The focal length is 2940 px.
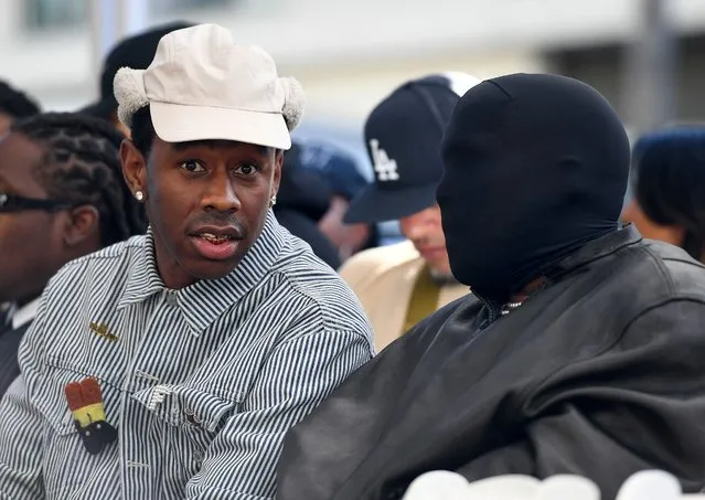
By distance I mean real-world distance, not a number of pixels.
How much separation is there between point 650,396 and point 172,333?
1.49 meters

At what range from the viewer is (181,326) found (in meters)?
5.45

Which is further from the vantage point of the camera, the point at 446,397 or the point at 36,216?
the point at 36,216

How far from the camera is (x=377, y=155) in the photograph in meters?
7.70

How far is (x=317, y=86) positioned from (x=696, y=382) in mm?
30047

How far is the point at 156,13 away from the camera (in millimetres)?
27656

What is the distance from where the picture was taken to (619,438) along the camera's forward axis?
13.8 ft

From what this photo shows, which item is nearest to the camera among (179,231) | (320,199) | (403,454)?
(403,454)

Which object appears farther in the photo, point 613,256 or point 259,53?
point 259,53

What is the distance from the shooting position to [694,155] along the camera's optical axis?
24.3 feet

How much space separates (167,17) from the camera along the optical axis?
30266 millimetres

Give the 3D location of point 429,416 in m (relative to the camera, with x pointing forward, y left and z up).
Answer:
(4.54, -0.12, -0.26)

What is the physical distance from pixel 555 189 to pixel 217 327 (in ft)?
3.22

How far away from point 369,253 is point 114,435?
2609mm

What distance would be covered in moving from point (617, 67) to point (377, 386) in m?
25.7

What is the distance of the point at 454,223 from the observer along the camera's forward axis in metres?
4.84

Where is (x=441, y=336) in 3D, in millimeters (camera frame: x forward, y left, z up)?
(4973, -151, -146)

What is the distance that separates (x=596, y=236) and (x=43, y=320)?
1696mm

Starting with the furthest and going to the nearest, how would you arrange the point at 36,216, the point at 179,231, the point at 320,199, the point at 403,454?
1. the point at 320,199
2. the point at 36,216
3. the point at 179,231
4. the point at 403,454

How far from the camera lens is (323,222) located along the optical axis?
10.6m

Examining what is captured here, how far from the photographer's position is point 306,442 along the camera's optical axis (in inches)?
190

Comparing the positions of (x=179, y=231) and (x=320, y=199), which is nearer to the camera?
(x=179, y=231)

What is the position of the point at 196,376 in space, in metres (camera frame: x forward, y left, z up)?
(5.23, 0.28, -0.23)
